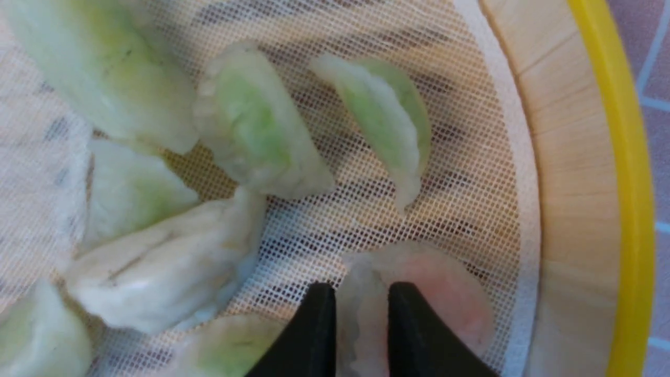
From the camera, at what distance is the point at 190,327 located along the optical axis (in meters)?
0.13

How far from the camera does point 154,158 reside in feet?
0.38

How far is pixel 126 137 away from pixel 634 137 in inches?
4.71

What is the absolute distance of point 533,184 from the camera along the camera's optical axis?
134mm

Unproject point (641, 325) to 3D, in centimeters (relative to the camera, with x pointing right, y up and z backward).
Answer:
(6.8, -2.9, -10.5)

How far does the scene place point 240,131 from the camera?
0.12 metres

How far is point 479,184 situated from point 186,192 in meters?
0.08

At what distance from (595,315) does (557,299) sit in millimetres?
13

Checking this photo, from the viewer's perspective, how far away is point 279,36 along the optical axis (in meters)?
0.13

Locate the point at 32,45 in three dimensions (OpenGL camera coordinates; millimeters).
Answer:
(-76, 37, -120)

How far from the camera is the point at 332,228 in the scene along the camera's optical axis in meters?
0.13

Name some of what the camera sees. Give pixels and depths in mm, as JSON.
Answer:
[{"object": "pale pink dumpling", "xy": [445, 294], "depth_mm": 125}, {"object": "basket wall", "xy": [570, 157], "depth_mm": 121}]

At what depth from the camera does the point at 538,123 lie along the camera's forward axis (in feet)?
0.42

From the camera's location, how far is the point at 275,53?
0.13 metres

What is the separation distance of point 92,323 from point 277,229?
5.4 centimetres
